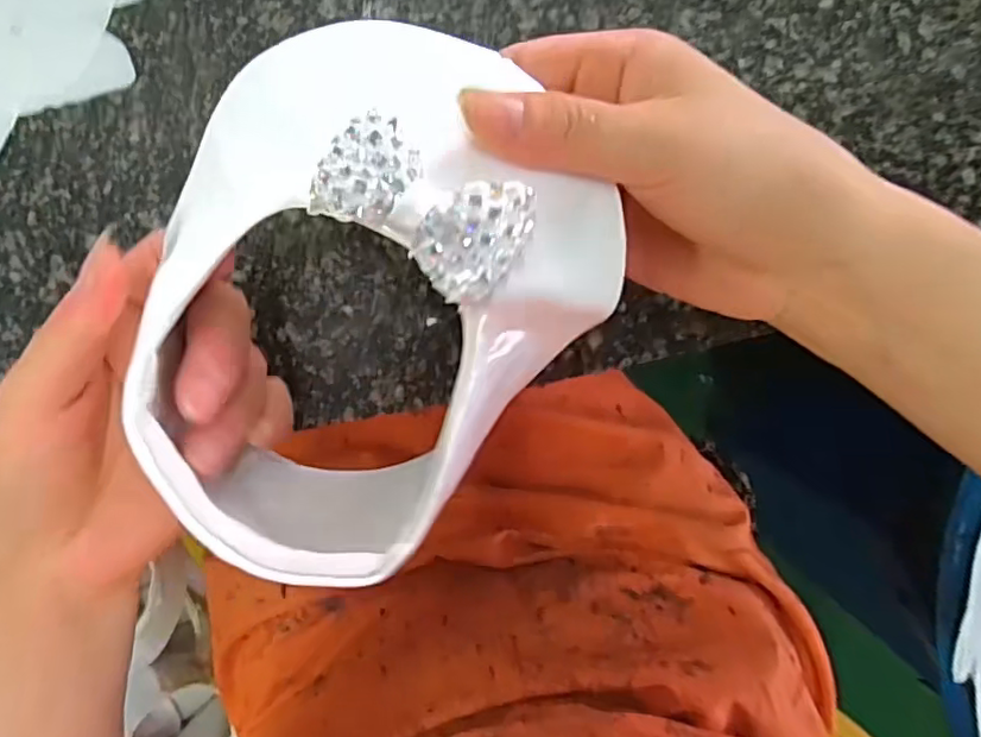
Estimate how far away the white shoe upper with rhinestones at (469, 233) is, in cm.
20.3
